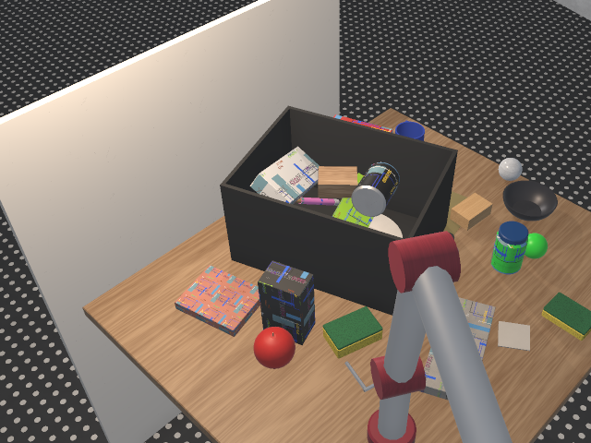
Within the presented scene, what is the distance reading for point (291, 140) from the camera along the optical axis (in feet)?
5.40

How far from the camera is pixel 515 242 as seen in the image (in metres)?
1.42

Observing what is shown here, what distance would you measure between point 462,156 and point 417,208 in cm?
27.2

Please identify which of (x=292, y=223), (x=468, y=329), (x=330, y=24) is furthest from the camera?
(x=330, y=24)

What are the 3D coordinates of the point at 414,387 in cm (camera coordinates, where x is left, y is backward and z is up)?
(-18.3, -106.9, -25.6)

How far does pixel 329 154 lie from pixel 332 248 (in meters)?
0.33

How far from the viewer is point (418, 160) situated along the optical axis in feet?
4.95

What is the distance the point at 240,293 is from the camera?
1454 mm

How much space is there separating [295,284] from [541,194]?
2.293ft

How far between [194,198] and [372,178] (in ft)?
2.06

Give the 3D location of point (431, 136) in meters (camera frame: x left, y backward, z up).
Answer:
(-0.363, -1.849, 0.228)

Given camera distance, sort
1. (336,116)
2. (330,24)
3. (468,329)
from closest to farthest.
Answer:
(468,329) → (336,116) → (330,24)

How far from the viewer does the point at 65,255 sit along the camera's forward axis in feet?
5.44

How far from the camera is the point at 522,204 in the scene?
1638 mm

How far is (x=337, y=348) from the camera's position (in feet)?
4.37

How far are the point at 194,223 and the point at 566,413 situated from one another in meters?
1.38

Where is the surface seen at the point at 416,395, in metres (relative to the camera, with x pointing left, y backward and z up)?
(-0.223, -1.286, -0.323)

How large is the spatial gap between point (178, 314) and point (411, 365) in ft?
1.95

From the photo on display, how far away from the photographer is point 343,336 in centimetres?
134.8

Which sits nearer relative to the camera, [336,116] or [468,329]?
[468,329]

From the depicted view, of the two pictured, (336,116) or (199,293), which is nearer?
(199,293)

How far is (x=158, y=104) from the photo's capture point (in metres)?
1.63
